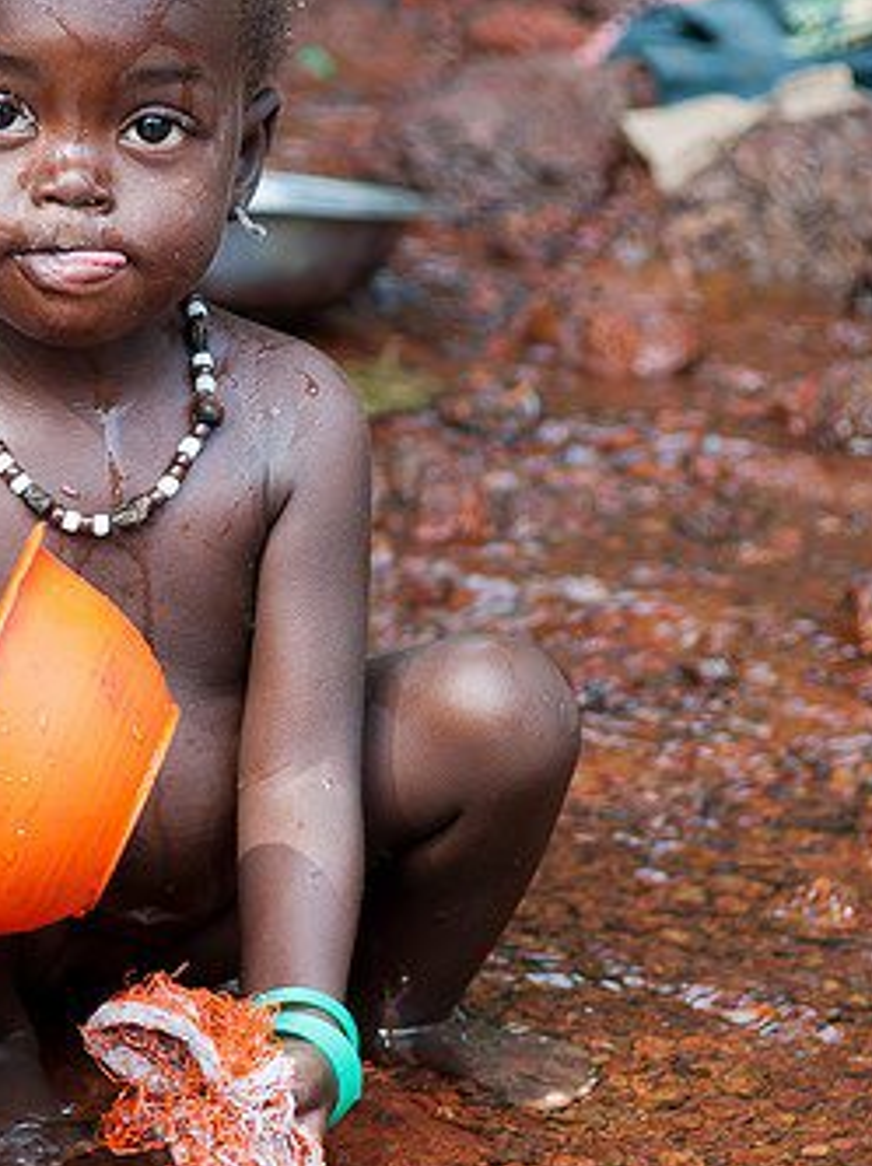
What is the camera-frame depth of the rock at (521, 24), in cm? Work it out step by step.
Opposite edges: (467, 31), (591, 31)
Real size parallel to the image plane ≈ 27.1 cm
Apparent size = 591 − 467 = 124 px
Focal length ≈ 2940 px
Distance from the camera = focal length × real size / apparent size = 2940 × 27.1 / 124 = 642.5 cm
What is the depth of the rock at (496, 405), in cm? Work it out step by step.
Opposite edges: (436, 407), (544, 407)
Real size parallel to the image plane ≈ 17.2 cm
Apparent size = 544 − 436 = 108 px
Distance from the camera = focal length × real size / apparent size = 2940 × 17.2 / 108 = 468.2 cm
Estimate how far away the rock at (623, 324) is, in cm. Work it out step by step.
Opposite edges: (523, 321), (701, 327)
Real size parallel to the image plane ≈ 29.8 cm
Apparent size = √((701 − 523)² + (327 − 321)²) = 178 px
Distance from the camera = focal length × real size / apparent size = 2940 × 29.8 / 178 = 492.2 cm
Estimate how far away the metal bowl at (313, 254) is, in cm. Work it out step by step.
Opposite edges: (204, 292), (421, 200)
Real size parallel to the image plane ≈ 38.3 cm
Apparent size = √((421 − 204)² + (292 − 200)²) = 236 px
Distance from the camera = focal length × real size / apparent size = 2940 × 38.3 / 236 = 477.1 cm
